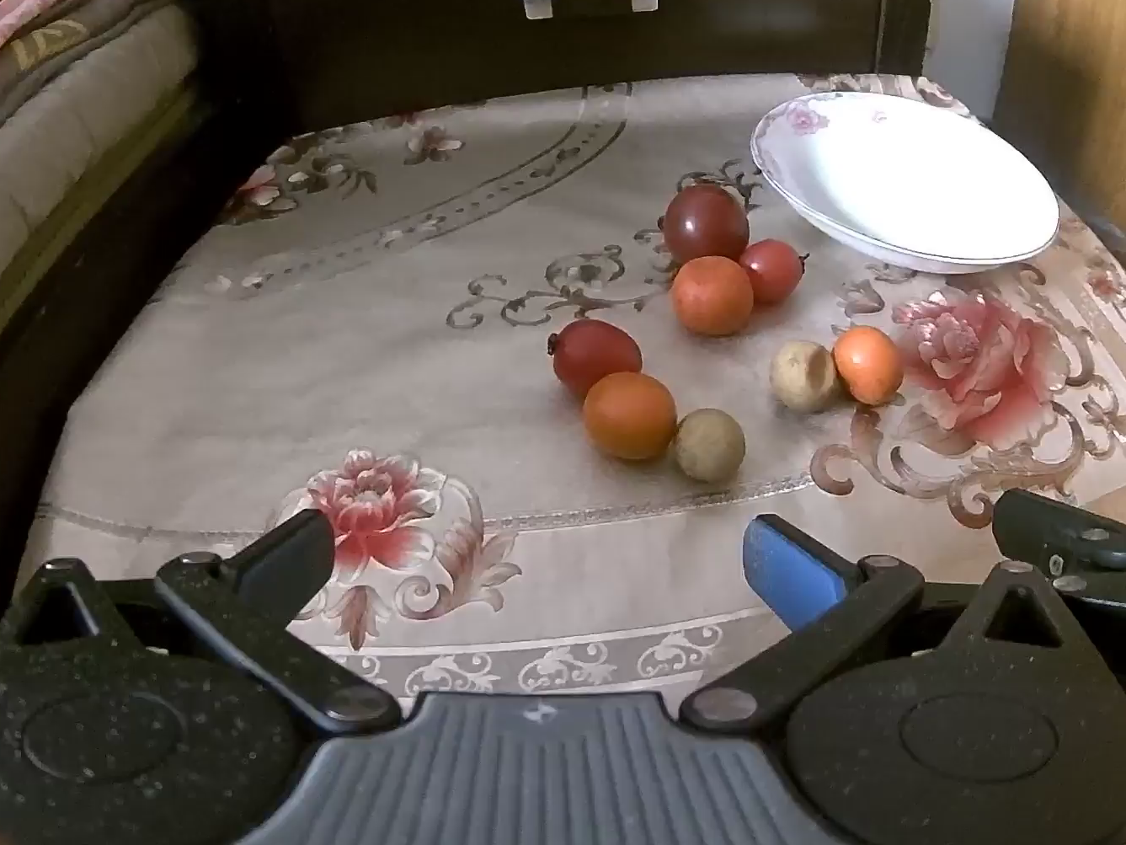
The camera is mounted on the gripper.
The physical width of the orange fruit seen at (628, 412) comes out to 3.1 centimetres.
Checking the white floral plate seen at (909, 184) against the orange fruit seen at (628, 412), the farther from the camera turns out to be the white floral plate.
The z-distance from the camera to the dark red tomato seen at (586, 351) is 22.5 centimetres.
